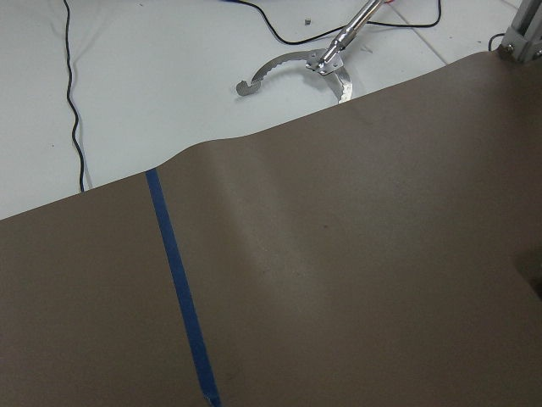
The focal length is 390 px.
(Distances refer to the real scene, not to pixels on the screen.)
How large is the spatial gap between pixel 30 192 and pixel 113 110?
6.02 inches

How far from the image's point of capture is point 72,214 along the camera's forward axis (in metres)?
0.340

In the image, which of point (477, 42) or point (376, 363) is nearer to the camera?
point (376, 363)

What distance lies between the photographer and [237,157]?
355 mm

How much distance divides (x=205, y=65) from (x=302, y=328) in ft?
1.450

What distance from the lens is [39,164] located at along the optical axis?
1.675 ft

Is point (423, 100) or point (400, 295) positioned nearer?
point (400, 295)

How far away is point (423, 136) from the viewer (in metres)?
0.351

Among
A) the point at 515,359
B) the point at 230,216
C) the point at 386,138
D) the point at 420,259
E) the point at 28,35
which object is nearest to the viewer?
the point at 515,359

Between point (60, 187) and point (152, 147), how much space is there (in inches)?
4.83

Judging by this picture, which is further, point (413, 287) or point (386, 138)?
point (386, 138)

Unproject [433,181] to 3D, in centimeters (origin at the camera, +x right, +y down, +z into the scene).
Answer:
(13.4, -2.1, 32.8)

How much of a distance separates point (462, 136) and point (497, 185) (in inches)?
2.13

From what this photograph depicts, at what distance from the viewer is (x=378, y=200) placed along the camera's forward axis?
0.322 metres

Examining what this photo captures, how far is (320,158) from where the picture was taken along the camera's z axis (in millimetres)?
349

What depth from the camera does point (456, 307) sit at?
0.895ft

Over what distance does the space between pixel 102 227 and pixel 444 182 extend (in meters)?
0.287

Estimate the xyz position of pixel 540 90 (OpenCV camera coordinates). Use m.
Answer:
(0.253, -0.108, 0.367)

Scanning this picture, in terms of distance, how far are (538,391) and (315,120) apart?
265 mm

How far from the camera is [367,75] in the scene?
1.797ft

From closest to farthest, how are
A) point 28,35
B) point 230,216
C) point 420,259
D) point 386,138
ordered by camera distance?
1. point 420,259
2. point 230,216
3. point 386,138
4. point 28,35

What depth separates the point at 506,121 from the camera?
1.157 feet

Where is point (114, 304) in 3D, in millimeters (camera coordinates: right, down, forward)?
(-118, 74, 296)
